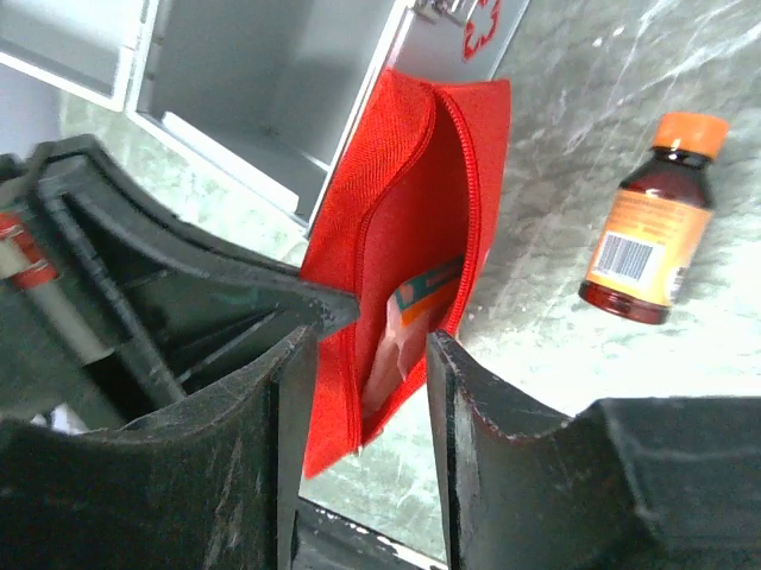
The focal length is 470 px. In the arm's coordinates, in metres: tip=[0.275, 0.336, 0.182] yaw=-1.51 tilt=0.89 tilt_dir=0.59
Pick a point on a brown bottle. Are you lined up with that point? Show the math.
Brown bottle: pixel (648, 232)
Where the gripper would land if lowered vertically: (527, 276)
Error right in the image ≈ 0.068 m
Error up in the image ≈ 0.030 m
Image right, in the arm's axes = (cos(yaw), sin(yaw)) = (cos(-1.51), sin(-1.51)) = (0.061, -0.998)
Image up, in the arm's axes = (-sin(yaw), cos(yaw)) = (0.998, 0.061)
Move = error right · image right + error up · image up = 0.068 · (0.061, -0.998) + 0.030 · (0.998, 0.061) = (0.034, -0.066) m
Goal = tip + move = (0.275, 0.336) + (0.034, -0.066) = (0.309, 0.270) m
Length of the move = √(0.034² + (-0.066)²) = 0.074 m
Lined up (within 0.02 m)? 0.074 ≥ 0.02, so no
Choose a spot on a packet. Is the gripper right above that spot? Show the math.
Packet: pixel (419, 298)
Where the gripper would land if lowered vertically: (527, 276)
Error right in the image ≈ -0.027 m
Error up in the image ≈ -0.003 m
Image right, in the arm's axes = (cos(yaw), sin(yaw)) = (cos(-1.51), sin(-1.51)) = (0.061, -0.998)
Image up, in the arm's axes = (-sin(yaw), cos(yaw)) = (0.998, 0.061)
Move = error right · image right + error up · image up = -0.027 · (0.061, -0.998) + (-0.003) · (0.998, 0.061) = (-0.005, 0.027) m
Goal = tip + move = (0.275, 0.336) + (-0.005, 0.027) = (0.270, 0.363) m
Length of the move = √((-0.005)² + 0.027²) = 0.027 m
Lined up (within 0.02 m)? 0.027 ≥ 0.02, so no
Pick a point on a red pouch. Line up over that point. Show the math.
Red pouch: pixel (410, 166)
Where the gripper would land if lowered vertically: (527, 276)
Error right in the image ≈ -0.006 m
Error up in the image ≈ 0.054 m
Image right, in the arm's axes = (cos(yaw), sin(yaw)) = (cos(-1.51), sin(-1.51)) = (0.061, -0.998)
Image up, in the arm's axes = (-sin(yaw), cos(yaw)) = (0.998, 0.061)
Move = error right · image right + error up · image up = -0.006 · (0.061, -0.998) + 0.054 · (0.998, 0.061) = (0.054, 0.009) m
Goal = tip + move = (0.275, 0.336) + (0.054, 0.009) = (0.329, 0.345) m
Length of the move = √(0.054² + 0.009²) = 0.055 m
Already lined up (within 0.02 m)? 0.055 ≥ 0.02, so no
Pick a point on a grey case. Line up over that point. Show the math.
Grey case: pixel (268, 83)
Where the gripper would land if lowered vertically: (527, 276)
Error right in the image ≈ -0.191 m
Error up in the image ≈ 0.134 m
Image right, in the arm's axes = (cos(yaw), sin(yaw)) = (cos(-1.51), sin(-1.51)) = (0.061, -0.998)
Image up, in the arm's axes = (-sin(yaw), cos(yaw)) = (0.998, 0.061)
Move = error right · image right + error up · image up = -0.191 · (0.061, -0.998) + 0.134 · (0.998, 0.061) = (0.122, 0.199) m
Goal = tip + move = (0.275, 0.336) + (0.122, 0.199) = (0.397, 0.535) m
Length of the move = √(0.122² + 0.199²) = 0.233 m
Already lined up (within 0.02 m)? 0.233 ≥ 0.02, so no
